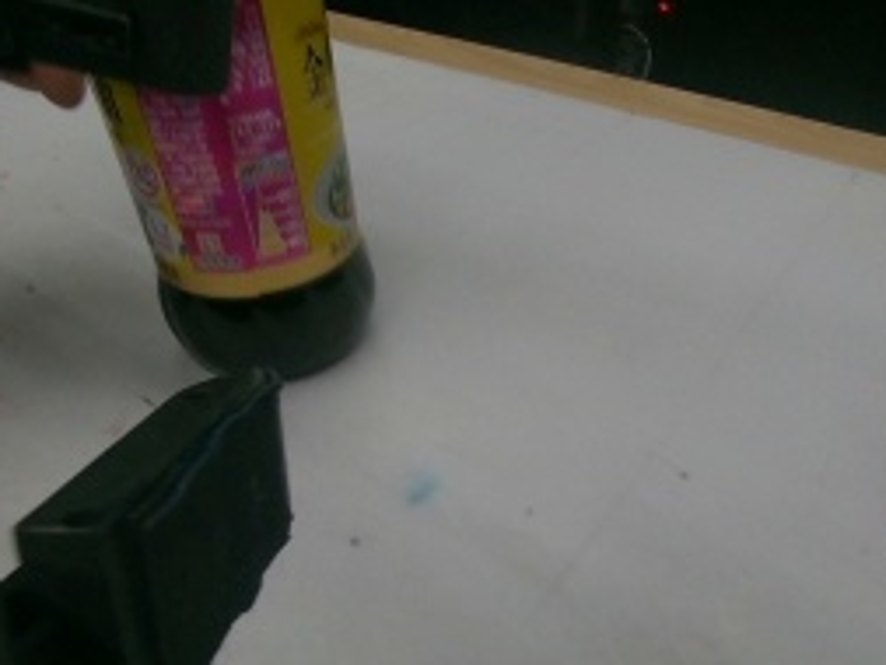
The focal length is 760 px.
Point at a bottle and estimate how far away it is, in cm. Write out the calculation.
Pixel: (236, 155)
Endpoints: (130, 190), (344, 152)
Size in the image = sqrt((344 - 130)^2 + (190 - 152)^2) = 217 px
Physical size ≈ 5.6 cm
Distance = focal length * physical size / size in the image = 760 * 5.6 / 217 = 19.6 cm
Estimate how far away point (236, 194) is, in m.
0.194
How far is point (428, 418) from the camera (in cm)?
22.8
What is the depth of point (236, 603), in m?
0.082
